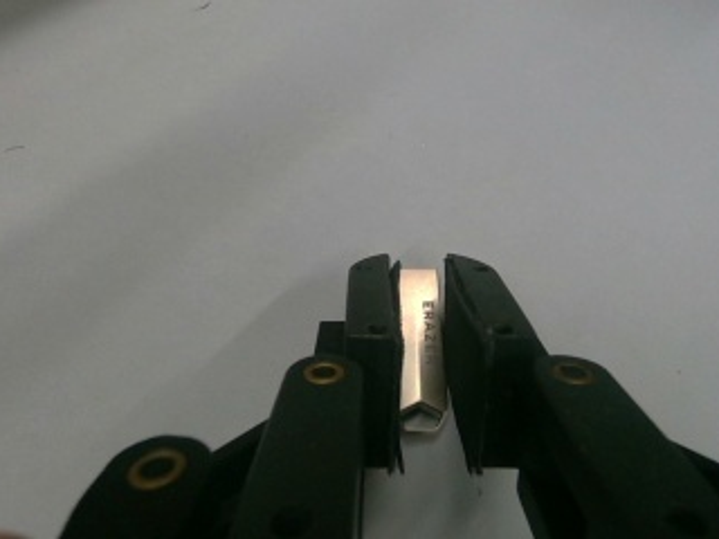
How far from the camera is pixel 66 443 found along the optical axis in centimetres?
9.9

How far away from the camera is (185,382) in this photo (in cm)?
10.6

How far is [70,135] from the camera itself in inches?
5.35

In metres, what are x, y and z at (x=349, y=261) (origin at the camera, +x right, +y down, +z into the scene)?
(-0.002, -0.002, 0.121)

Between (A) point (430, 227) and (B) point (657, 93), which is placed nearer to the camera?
(A) point (430, 227)

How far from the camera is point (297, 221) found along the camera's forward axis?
12.6 centimetres

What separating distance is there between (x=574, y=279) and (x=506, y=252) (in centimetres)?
1.8

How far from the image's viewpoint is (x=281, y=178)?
0.13m

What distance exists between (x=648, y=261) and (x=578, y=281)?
21 mm

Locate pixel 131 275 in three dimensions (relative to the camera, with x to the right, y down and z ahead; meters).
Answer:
(-0.054, 0.001, 0.117)

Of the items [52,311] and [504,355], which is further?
[52,311]

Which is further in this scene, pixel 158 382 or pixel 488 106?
pixel 488 106

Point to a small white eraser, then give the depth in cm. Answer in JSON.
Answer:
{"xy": [423, 337], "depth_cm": 9.4}

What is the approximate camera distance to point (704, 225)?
0.13m

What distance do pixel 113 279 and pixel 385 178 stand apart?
7.3 centimetres

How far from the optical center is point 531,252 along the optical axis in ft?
0.41

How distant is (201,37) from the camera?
15.8cm

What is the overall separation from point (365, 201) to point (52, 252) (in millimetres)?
78

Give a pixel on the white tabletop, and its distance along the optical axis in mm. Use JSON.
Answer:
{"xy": [169, 169], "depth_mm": 132}
